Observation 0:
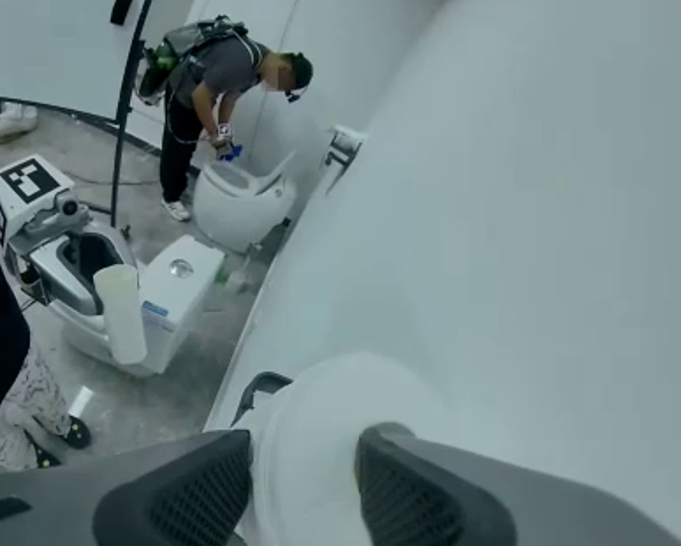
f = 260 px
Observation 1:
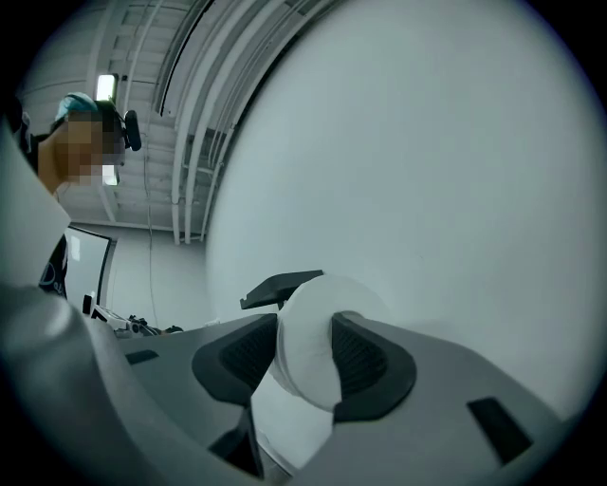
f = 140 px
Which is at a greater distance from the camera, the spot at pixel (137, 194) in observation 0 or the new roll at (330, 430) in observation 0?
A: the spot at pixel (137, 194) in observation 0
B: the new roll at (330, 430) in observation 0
A: the spot at pixel (137, 194) in observation 0
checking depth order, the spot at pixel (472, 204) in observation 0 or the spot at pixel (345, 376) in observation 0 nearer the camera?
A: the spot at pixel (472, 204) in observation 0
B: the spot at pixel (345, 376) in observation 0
B: the spot at pixel (345, 376) in observation 0
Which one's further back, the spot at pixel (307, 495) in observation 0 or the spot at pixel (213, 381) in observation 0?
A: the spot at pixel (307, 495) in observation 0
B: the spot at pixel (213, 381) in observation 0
B: the spot at pixel (213, 381) in observation 0
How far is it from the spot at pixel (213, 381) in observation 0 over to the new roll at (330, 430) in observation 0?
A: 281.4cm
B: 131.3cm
B: 131.3cm
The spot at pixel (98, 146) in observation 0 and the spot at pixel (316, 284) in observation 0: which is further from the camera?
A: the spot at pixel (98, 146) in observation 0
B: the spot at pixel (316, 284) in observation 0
A: the spot at pixel (98, 146) in observation 0
